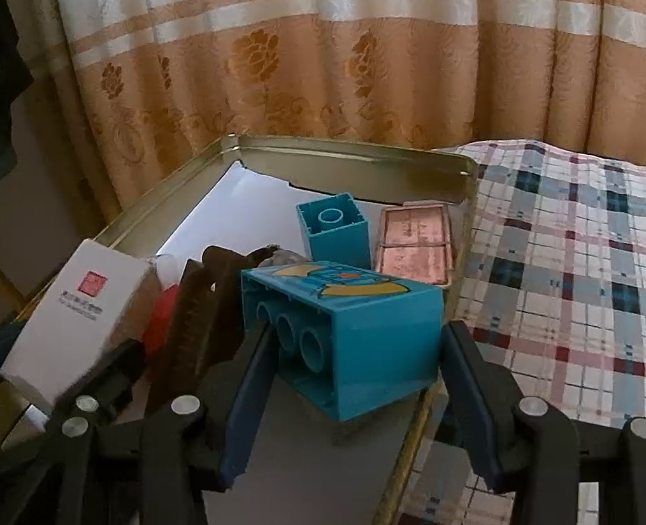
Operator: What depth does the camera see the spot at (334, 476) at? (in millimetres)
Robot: 141 millimetres
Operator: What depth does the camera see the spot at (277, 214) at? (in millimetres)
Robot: 279 millimetres
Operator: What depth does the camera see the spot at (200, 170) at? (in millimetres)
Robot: 279 millimetres
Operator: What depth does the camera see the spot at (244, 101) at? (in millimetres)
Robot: 542 millimetres
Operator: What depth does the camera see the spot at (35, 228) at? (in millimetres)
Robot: 1055 millimetres
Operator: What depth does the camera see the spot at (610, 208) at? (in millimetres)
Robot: 249 millimetres
